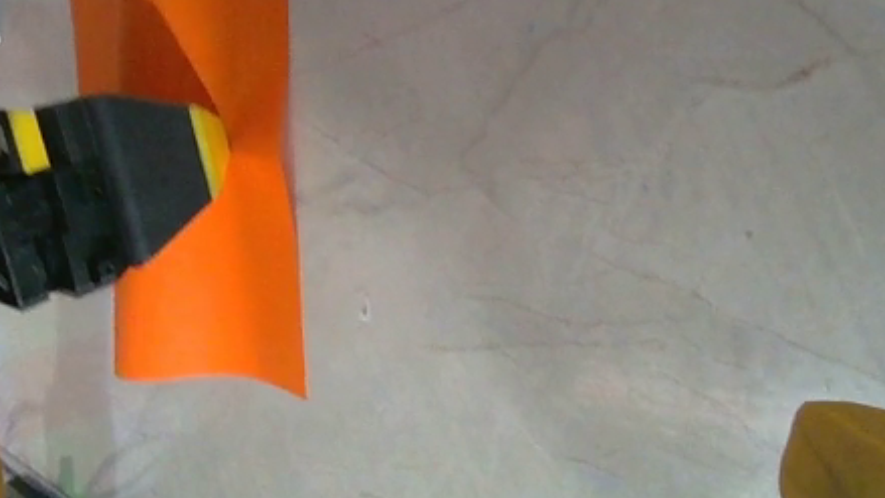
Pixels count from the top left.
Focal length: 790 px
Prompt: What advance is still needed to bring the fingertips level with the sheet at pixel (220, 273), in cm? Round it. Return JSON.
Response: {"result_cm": 20}

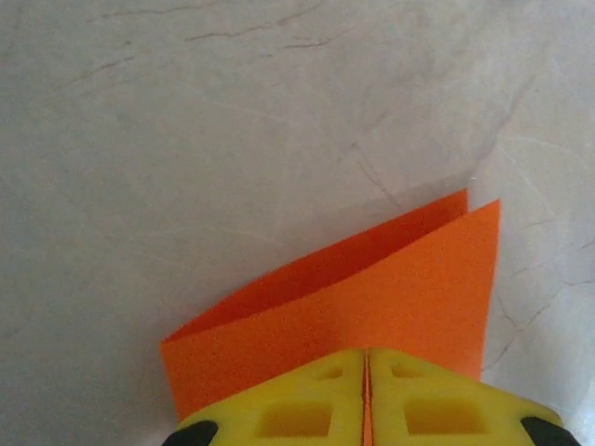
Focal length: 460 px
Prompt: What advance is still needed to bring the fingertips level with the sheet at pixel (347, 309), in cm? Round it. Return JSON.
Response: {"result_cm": 2}

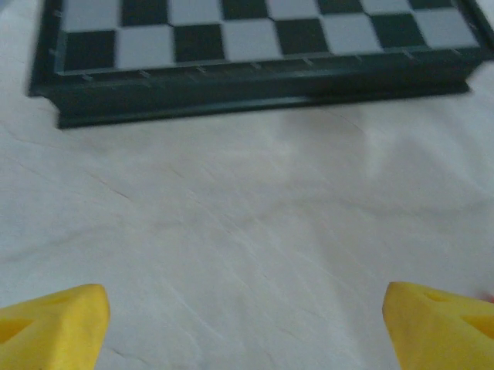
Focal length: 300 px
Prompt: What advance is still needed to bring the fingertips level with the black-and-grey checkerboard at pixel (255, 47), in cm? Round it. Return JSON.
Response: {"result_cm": 19}

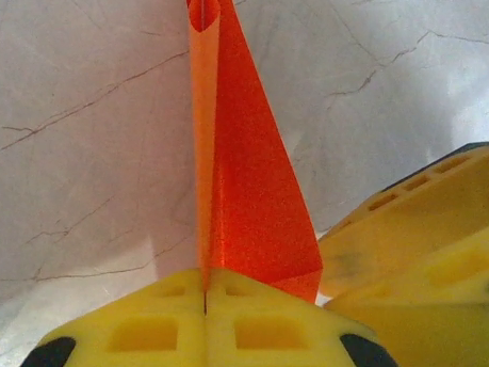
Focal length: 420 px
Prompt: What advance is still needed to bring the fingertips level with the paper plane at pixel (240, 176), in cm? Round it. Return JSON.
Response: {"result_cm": 3}

